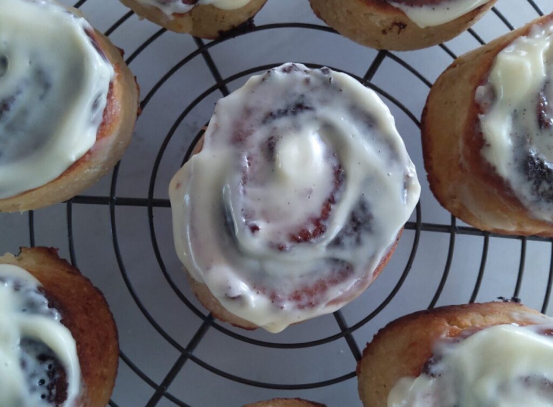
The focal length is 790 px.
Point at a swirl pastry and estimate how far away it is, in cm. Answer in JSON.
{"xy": [291, 199], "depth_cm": 22.0}
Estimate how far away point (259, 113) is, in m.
0.226
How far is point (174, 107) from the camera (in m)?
0.278
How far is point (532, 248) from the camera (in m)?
0.285
